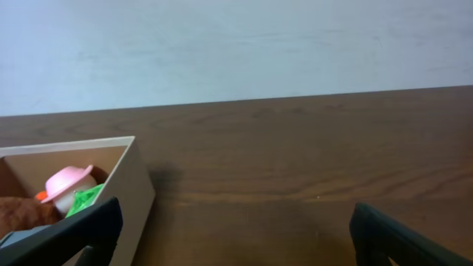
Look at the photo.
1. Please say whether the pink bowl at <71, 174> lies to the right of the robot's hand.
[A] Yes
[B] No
[B]
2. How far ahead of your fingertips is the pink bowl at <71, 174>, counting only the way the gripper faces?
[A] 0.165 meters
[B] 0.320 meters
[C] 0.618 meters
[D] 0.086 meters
[A]
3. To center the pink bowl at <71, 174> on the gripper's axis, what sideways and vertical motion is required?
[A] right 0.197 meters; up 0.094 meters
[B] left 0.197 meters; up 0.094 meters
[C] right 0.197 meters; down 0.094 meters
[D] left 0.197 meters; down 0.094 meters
[D]
